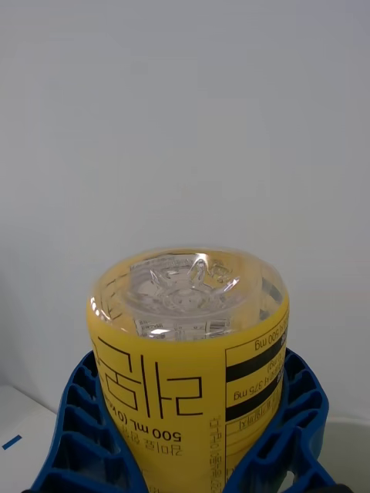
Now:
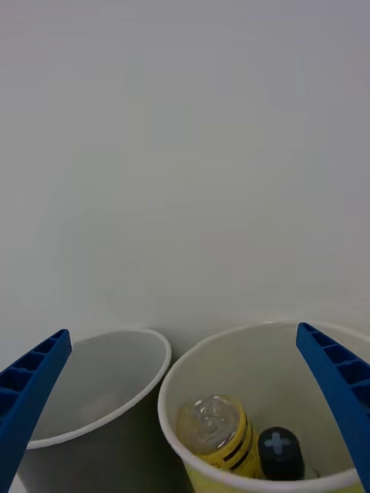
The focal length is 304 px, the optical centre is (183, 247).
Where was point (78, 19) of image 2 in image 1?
[190, 42]
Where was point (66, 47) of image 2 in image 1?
[173, 72]
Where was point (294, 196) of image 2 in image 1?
out of view
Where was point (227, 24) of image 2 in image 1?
out of view
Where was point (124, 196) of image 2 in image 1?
[215, 243]
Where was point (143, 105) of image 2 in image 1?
[253, 146]
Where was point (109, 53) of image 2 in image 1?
[220, 82]
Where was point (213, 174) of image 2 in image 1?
[329, 242]
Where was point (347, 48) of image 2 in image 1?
out of view
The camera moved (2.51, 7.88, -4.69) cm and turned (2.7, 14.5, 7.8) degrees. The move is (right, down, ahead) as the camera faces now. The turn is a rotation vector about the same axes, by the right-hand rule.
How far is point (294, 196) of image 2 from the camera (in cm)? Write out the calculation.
Match in image 1: out of view, so can't triangulate
Depth by eye ~ 31.6 cm
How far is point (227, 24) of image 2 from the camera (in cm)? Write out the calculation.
Match in image 1: out of view, so can't triangulate
Depth by eye ~ 30.3 cm
